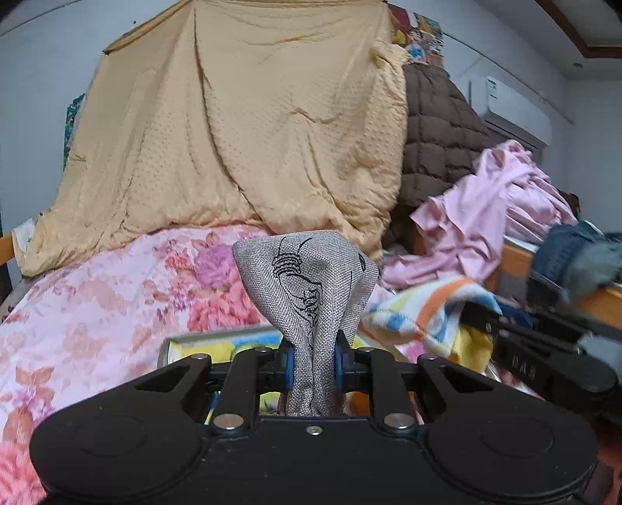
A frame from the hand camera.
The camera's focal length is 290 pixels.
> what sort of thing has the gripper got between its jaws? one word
cloth
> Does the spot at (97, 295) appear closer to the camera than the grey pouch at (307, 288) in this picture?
Nope.
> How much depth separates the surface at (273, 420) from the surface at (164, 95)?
68cm.
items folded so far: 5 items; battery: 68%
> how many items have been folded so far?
5 items
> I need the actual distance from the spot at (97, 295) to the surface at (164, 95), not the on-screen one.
69cm.
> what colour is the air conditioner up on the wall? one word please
white
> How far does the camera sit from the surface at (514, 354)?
13cm.
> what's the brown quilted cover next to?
it's next to the big pale yellow blanket.
